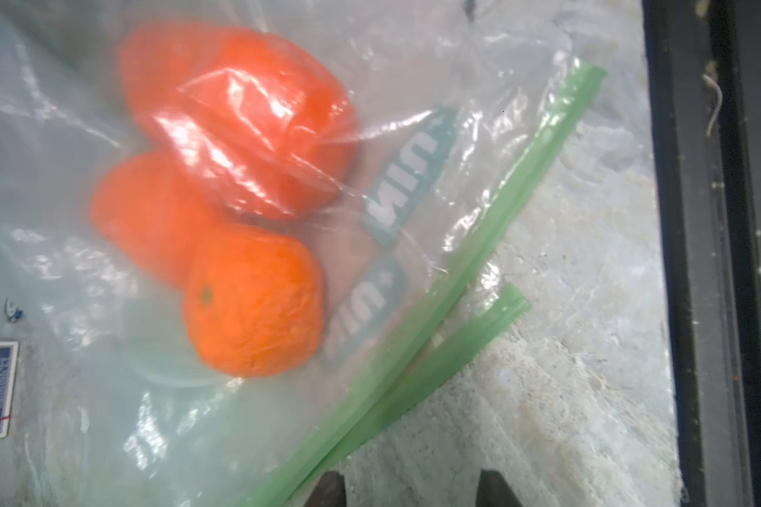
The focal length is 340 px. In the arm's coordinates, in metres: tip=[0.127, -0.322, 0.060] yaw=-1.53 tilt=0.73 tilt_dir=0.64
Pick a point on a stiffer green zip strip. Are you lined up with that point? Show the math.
Stiffer green zip strip: pixel (481, 231)
Going straight down, the gripper lands at: (469, 428)
Gap right in the image ≈ 0.007 m
Gap up in the image ≈ 0.078 m
Image right, in the arm's axes = (cos(yaw), sin(yaw)) = (cos(-1.53), sin(-1.53)) = (0.041, -0.999)
Image up, in the arm's axes = (-sin(yaw), cos(yaw)) = (0.999, 0.041)
Move = gap right * image right + gap up * image up = 0.007 * (0.041, -0.999) + 0.078 * (0.999, 0.041) = (0.078, -0.004) m
Target = tip + move = (0.127, -0.322) + (0.078, -0.004) = (0.205, -0.326) m
Distance to move = sqrt(0.078^2 + (-0.004)^2) = 0.078 m
Lined up (within 0.02 m)? 0.078 >= 0.02, so no
